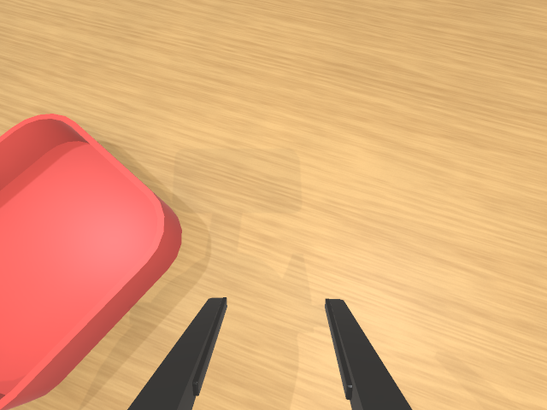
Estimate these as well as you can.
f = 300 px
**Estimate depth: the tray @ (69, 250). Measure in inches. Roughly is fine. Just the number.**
8

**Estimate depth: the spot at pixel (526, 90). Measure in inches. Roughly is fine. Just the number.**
9

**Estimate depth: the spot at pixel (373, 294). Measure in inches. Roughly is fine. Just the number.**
7

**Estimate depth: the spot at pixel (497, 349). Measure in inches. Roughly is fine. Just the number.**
7

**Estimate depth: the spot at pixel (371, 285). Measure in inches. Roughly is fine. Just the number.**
7

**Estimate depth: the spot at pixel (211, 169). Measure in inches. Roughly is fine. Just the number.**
9

